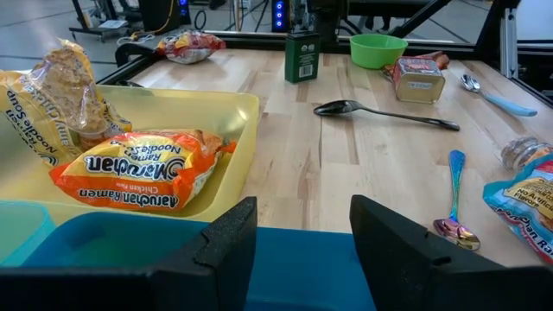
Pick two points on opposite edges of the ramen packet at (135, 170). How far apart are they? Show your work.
True size ≈ 13.6 cm
Opposite edges: (51, 170), (212, 170)
Apparent size = 212 − 51 = 161 px
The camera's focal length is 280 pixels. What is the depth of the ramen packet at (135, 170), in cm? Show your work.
Depth = focal length × true size / apparent size = 280 × 13.6 / 161 = 23.7 cm
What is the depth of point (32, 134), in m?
0.283
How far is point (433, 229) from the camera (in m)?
0.248
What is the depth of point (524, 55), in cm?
63.7
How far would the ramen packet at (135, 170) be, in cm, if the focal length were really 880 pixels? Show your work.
Depth = focal length × true size / apparent size = 880 × 13.6 / 161 = 74.3 cm
